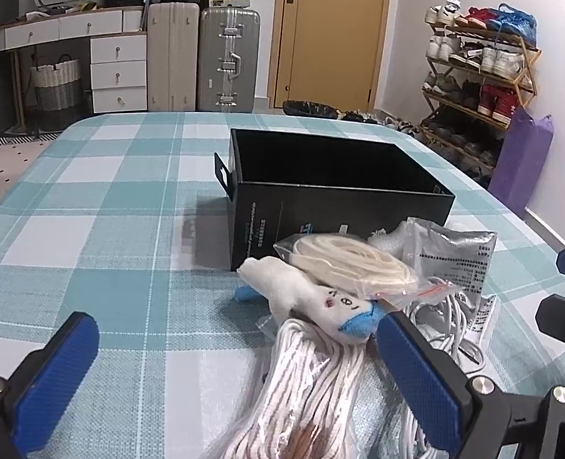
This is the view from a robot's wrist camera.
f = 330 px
Relative to the camera, is the surface at (262, 104) farther off than the surface at (200, 40)? (yes/no) Answer: yes
Relative to the camera, is the surface at (252, 69) farther off than the surface at (159, 170)? (yes/no) Answer: yes
Relative to the camera, is the surface at (71, 360) farther off than the surface at (399, 280)? (yes/no) Answer: no
Depth of the surface at (160, 98) from the viewer? Answer in feet. Answer: about 5.8 feet
